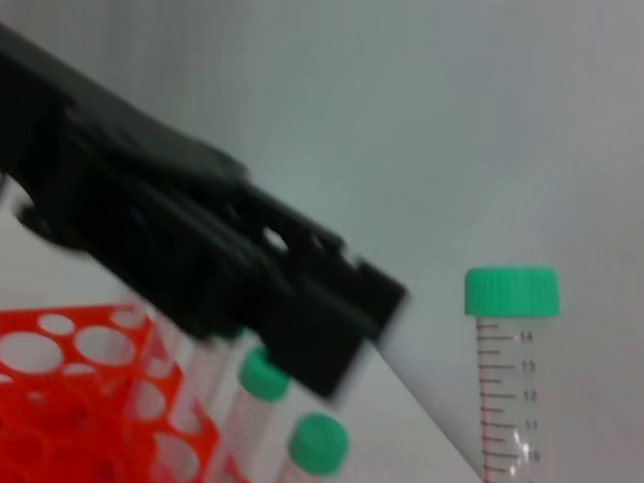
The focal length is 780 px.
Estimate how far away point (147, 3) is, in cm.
87.4
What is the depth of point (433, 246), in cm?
54.5
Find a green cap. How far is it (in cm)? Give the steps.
Position in the image: (320, 442)
Opposite edges: (294, 434), (344, 455)
Apparent size = sqrt((344 - 294)^2 + (455 - 434)^2) = 54 px
Real size: about 1.9 cm
Depth = focal length * real size / apparent size = 780 * 1.9 / 54 = 27.4 cm
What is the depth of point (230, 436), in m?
0.315
